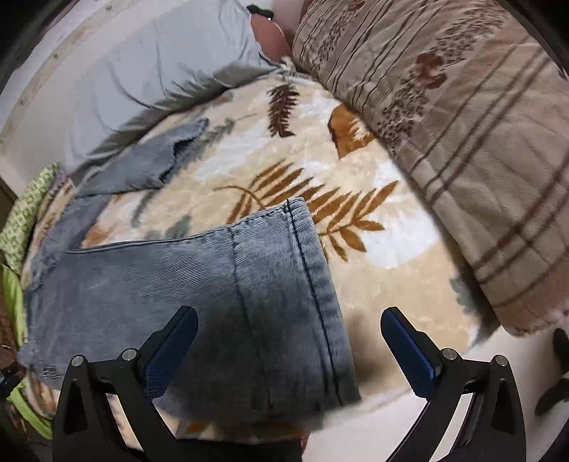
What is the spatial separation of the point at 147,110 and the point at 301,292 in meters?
0.51

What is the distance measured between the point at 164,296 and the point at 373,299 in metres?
0.17

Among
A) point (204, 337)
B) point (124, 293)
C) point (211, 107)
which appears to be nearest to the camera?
point (204, 337)

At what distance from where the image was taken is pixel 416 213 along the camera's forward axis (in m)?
0.17

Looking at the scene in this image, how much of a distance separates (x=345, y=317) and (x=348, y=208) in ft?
0.30

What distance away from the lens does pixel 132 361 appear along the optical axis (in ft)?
0.18

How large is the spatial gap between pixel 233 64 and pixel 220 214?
390mm

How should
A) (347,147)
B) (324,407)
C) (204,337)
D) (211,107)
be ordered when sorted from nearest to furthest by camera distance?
(324,407), (204,337), (347,147), (211,107)

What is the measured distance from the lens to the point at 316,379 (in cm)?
11.8

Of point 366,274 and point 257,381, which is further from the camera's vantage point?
point 366,274

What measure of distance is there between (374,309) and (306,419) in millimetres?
98

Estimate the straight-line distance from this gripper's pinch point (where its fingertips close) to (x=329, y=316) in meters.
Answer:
0.03

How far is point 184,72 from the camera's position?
0.33 m

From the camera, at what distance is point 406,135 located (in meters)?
0.18

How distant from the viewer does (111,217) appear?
0.27 metres

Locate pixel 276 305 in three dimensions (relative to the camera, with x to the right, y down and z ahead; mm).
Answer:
(-8, 39, 135)

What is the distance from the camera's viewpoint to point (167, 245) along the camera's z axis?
0.591 ft

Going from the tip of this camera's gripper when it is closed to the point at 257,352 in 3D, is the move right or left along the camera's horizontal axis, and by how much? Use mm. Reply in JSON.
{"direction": "left", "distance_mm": 22}

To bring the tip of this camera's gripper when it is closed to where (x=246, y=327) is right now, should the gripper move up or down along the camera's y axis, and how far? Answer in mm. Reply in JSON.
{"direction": "down", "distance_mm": 20}

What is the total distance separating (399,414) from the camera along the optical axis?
0.11 meters

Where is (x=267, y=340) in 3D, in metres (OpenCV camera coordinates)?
(-0.014, 0.063, 0.131)

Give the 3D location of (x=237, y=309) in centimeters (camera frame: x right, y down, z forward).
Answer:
(-3.5, 4.5, 14.1)

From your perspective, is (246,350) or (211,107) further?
(211,107)

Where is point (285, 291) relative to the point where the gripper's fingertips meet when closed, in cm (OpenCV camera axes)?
(-0.4, -0.6, 0.6)

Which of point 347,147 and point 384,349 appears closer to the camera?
point 384,349

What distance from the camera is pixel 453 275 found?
0.14 m

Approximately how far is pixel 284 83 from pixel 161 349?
47.3cm
